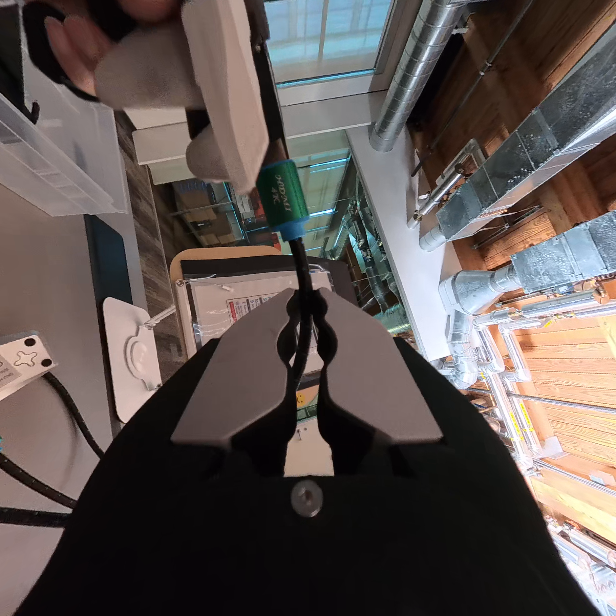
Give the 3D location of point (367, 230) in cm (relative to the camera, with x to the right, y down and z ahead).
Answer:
(91.2, -118.1, 413.3)

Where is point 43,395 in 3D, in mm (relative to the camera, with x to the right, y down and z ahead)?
(-315, 103, 330)

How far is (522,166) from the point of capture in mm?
1730

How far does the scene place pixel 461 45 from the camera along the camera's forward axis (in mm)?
2659

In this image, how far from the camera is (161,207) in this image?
3.327 metres

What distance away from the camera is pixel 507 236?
2757 millimetres

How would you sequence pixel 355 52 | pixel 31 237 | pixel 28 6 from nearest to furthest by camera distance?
1. pixel 28 6
2. pixel 31 237
3. pixel 355 52

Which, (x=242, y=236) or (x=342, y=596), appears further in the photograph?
(x=242, y=236)

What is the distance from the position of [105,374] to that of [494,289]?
8.918 ft

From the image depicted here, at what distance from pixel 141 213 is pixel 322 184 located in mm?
3268

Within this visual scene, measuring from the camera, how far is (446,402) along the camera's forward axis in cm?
7.2

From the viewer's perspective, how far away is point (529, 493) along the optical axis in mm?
54

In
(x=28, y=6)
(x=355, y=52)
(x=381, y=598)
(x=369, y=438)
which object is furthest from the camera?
(x=355, y=52)

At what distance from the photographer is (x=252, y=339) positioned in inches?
3.76

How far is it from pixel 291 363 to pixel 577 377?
10.560ft

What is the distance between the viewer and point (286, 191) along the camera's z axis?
4.67 inches

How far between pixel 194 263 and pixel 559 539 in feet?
10.436

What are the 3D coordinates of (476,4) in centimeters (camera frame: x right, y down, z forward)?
(139.5, -251.7, 224.0)

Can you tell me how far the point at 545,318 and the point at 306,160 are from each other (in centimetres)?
373.9

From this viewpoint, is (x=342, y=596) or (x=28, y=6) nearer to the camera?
(x=342, y=596)

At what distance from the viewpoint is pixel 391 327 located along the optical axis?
179.49 inches

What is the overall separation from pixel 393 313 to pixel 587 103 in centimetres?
319.4

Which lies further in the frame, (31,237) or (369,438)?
(31,237)
